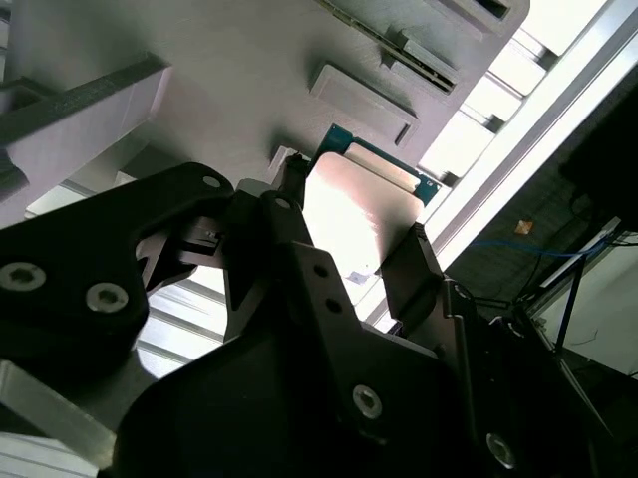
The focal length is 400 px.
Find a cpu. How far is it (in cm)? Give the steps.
Position in the image: (353, 204)
Endpoints: (306, 181), (397, 243)
Span in pixels = √((397 − 306)² + (243 − 181)²) = 110 px
True span ≈ 4.2 cm
Depth = focal length × true span / span in pixels = 400 × 4.2 / 110 = 15.3 cm
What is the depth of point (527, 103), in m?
0.214
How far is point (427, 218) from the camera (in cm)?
25.4
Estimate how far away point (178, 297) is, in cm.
29.1
